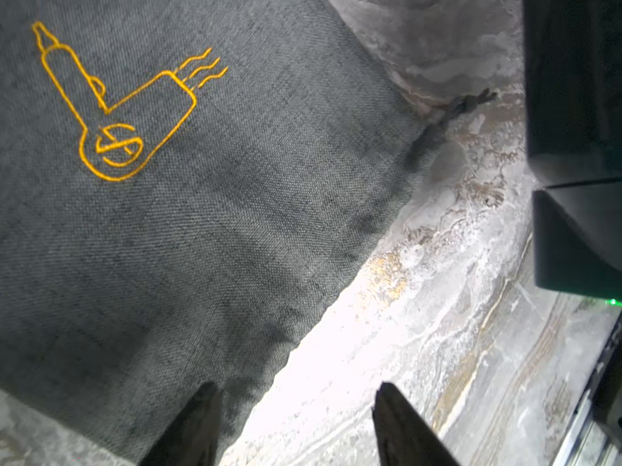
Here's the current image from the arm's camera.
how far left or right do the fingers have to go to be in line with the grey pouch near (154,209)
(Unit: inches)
Compared with the fingertips, the grey pouch near (154,209) sits off to the side by 2.5 inches to the left.
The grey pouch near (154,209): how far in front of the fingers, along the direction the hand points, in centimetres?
The forward distance from the fingertips along the gripper's pointing direction to the grey pouch near (154,209) is 5.8 centimetres.
